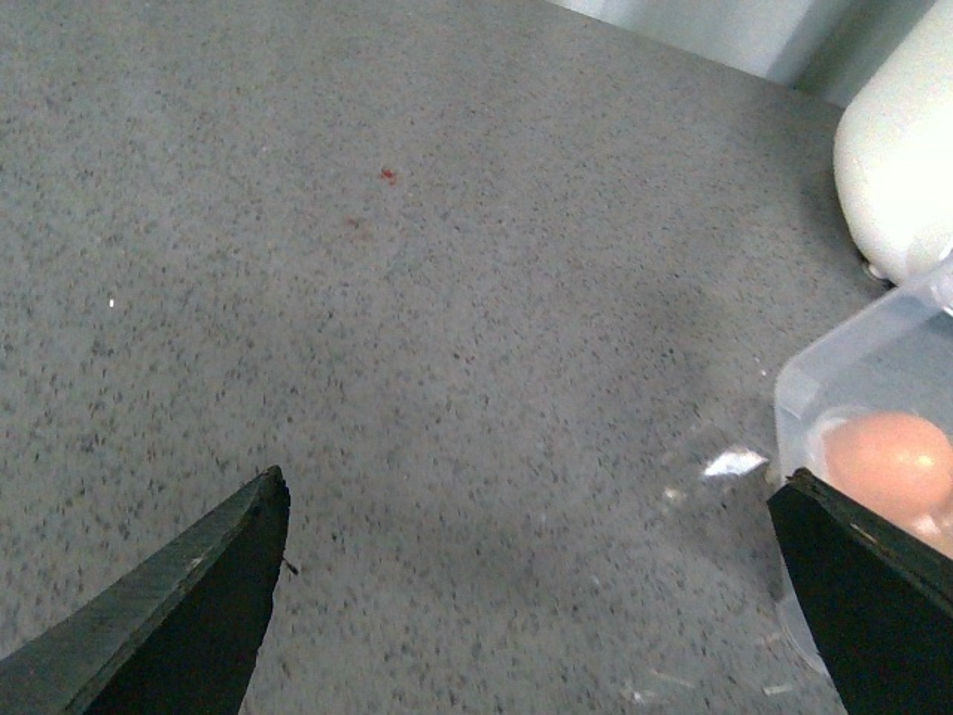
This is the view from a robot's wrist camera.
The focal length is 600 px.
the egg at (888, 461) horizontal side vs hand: Right.
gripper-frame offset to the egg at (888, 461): Right 13.6 cm, then down 6.2 cm, then forward 8.5 cm.
